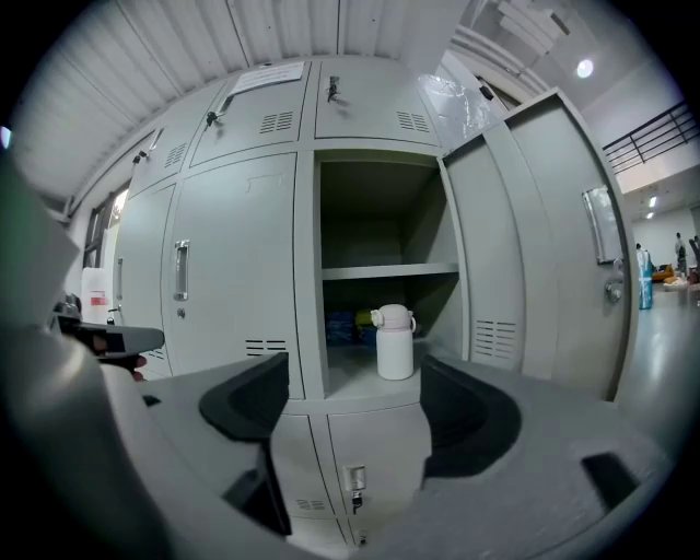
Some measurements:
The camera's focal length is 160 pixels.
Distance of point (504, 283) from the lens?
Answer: 7.7 inches.
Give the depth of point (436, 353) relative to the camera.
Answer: 13.8 inches.
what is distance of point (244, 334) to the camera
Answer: 8.7 inches.
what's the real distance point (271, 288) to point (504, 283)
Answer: 13.8 inches.
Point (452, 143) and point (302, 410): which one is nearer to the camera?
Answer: Point (302, 410).
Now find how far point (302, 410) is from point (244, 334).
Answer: 6.1 inches.
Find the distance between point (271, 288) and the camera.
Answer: 9.1 inches.
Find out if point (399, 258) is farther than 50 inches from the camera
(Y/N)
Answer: N.
